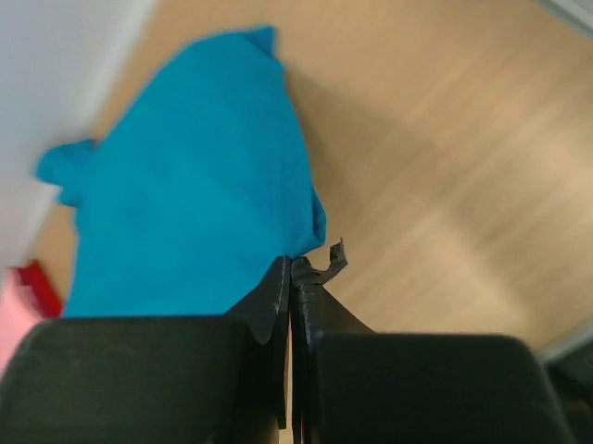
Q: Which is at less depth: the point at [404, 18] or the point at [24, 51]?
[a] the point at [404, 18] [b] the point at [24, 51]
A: [a]
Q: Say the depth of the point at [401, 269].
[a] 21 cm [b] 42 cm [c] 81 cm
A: [b]
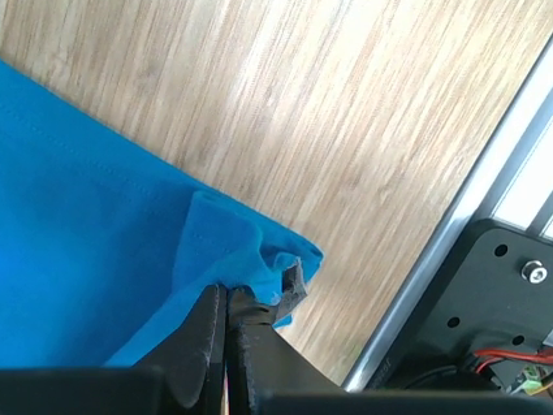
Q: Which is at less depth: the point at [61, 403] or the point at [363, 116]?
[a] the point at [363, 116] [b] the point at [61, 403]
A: [b]
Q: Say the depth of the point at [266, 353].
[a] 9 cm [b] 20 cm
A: [a]
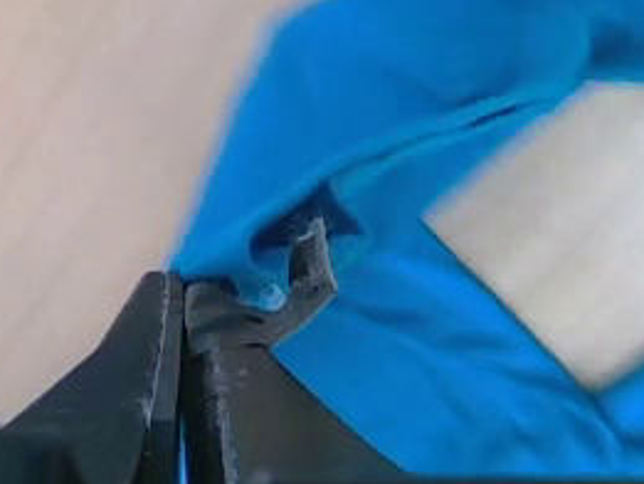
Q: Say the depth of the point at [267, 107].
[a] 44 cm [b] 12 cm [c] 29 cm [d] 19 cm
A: [a]
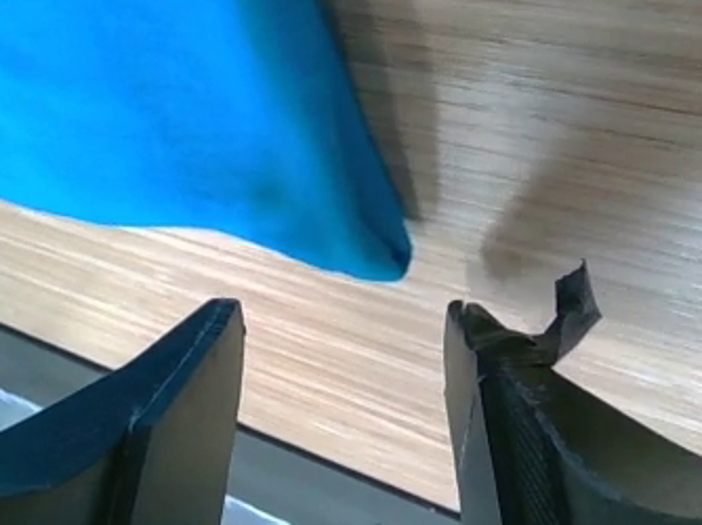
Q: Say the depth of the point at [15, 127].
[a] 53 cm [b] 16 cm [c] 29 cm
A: [b]
